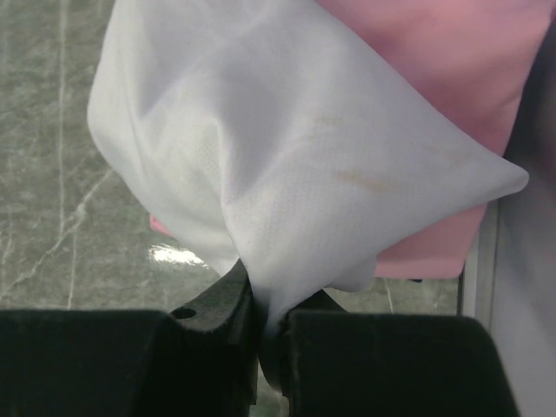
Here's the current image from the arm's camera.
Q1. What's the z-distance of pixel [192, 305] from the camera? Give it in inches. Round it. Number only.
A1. 3

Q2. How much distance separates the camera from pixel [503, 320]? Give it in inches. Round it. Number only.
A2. 10

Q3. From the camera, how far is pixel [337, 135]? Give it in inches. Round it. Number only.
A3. 5

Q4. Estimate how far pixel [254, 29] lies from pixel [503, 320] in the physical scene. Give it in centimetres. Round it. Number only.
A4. 25

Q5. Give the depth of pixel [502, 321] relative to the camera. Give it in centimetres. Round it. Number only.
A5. 25

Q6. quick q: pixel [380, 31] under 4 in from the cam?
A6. No.

